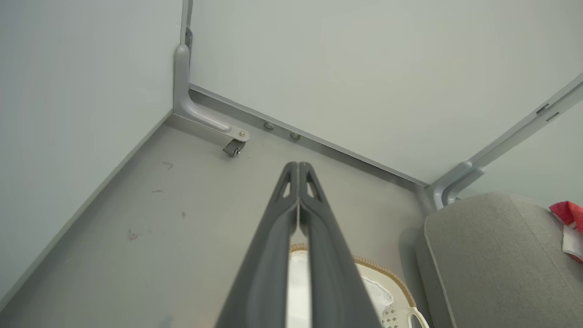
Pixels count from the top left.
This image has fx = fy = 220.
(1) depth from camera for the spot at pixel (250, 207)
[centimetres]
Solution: ~56.9 centimetres
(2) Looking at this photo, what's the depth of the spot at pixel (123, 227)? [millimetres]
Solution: ~428 millimetres
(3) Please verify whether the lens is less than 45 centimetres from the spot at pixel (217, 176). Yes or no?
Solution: no
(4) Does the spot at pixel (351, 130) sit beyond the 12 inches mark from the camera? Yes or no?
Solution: yes
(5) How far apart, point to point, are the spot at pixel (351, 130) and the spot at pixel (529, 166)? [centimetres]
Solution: ~64.6 centimetres
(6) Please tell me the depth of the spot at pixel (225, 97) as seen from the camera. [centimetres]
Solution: ~68.1 centimetres
